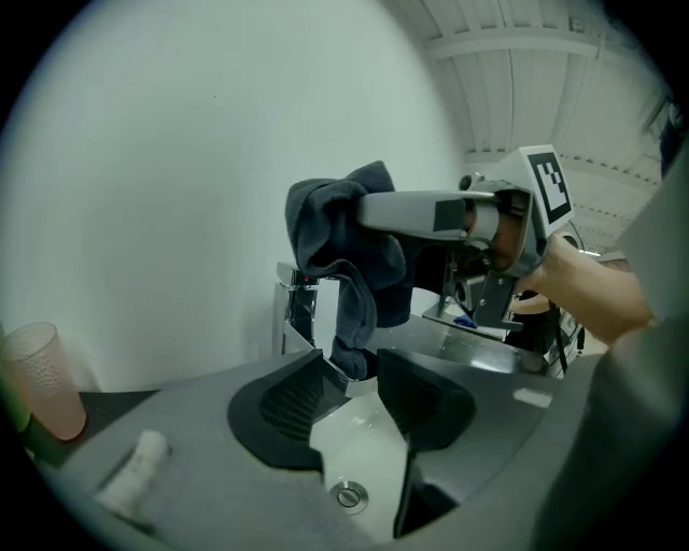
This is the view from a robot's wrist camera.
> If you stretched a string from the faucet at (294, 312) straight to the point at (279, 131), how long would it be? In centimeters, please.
approx 25.0 cm
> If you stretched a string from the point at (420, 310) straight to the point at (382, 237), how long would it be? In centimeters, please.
approx 99.6 cm
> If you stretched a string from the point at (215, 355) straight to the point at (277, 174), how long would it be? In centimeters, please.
approx 26.5 cm
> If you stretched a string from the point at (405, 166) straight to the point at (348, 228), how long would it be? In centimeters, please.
approx 51.0 cm
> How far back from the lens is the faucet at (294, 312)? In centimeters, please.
Looks like 17.1 cm.
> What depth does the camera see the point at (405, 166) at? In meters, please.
The camera is 0.457 m from the point at (405, 166).
